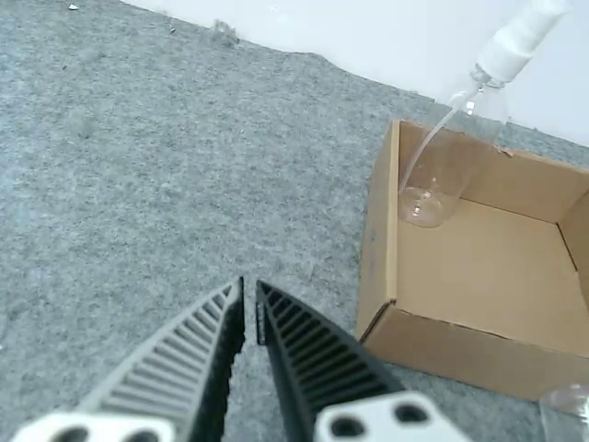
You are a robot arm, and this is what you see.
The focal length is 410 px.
State how much farther from the camera pixel <37, 168> is than pixel <195, 332>.
(a) 5.7 cm (b) 18.4 cm (c) 10.3 cm
-> (b)
In three-dimensional space, how far apart are pixel <315, 283> and pixel <484, 135>?
(a) 9.3 cm (b) 14.8 cm
-> (b)
What's the distance to pixel <336, 254> from the camera position?
(a) 14.1 cm (b) 29.0 cm
-> (b)
depth of pixel <343, 270>
(a) 60.8 cm (b) 28.2 cm
-> (b)
